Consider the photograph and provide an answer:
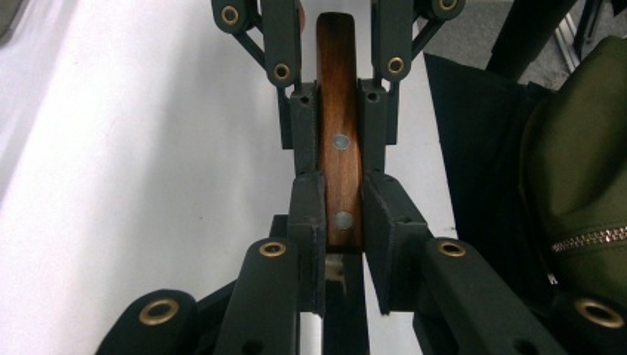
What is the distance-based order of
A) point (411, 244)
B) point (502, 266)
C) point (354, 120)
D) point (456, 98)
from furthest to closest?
point (456, 98), point (502, 266), point (354, 120), point (411, 244)

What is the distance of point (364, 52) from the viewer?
0.206 meters

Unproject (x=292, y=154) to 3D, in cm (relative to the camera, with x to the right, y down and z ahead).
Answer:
(-1.1, -1.2, 17.6)

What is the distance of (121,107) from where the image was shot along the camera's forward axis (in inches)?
7.30

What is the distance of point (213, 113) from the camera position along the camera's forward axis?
18.5 cm

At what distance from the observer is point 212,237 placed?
158mm

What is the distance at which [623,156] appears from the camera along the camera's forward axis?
17.5 centimetres

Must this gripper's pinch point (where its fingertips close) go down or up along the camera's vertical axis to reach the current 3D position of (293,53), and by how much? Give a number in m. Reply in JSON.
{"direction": "up", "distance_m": 0.039}

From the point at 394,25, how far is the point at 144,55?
17.5cm

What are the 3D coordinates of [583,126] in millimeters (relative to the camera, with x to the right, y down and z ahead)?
(174, -32, 203)

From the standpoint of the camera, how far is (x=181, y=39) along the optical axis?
0.676 feet

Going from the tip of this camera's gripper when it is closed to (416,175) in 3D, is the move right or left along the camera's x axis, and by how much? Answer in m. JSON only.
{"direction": "right", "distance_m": 0.046}

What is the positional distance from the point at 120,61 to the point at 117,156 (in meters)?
0.067

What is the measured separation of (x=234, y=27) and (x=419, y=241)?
85 mm

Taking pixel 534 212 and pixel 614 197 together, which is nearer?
pixel 614 197

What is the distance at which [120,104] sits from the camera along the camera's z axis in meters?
0.186

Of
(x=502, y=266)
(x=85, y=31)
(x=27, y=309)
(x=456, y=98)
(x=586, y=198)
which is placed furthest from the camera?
(x=456, y=98)

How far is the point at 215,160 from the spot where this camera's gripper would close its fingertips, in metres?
0.090

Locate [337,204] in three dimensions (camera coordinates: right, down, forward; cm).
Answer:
(0.7, 0.8, 9.0)

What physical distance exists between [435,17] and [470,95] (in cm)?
22.5

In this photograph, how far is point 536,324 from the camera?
47mm

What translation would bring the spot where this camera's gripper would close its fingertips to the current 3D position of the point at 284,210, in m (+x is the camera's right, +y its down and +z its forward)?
(-0.025, 0.011, 0.052)

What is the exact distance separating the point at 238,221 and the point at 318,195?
0.091 meters

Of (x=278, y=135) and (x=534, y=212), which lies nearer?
(x=278, y=135)

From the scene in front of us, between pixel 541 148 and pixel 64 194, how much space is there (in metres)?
0.290

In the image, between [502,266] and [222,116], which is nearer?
[222,116]

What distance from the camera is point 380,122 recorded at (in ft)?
0.293
